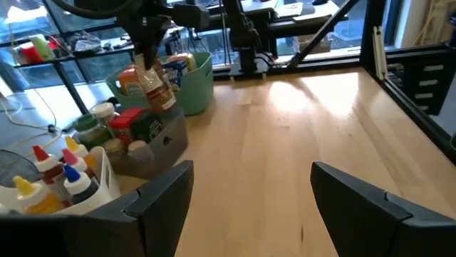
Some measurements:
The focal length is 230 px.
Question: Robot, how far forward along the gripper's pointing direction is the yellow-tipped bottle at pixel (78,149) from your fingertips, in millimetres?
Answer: The yellow-tipped bottle at pixel (78,149) is 236 mm ahead.

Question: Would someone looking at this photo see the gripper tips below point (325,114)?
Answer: Yes.

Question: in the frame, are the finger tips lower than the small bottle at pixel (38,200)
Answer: No.

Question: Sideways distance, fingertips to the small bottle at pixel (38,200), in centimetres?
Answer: Should be 25.6 cm left.

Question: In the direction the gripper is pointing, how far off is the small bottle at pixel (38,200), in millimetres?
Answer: 147 mm in the pointing direction.

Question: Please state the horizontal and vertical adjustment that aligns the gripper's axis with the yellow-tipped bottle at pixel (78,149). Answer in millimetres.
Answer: To line the gripper up with the yellow-tipped bottle at pixel (78,149) in its own frame, it should move 253 mm left and 98 mm down.

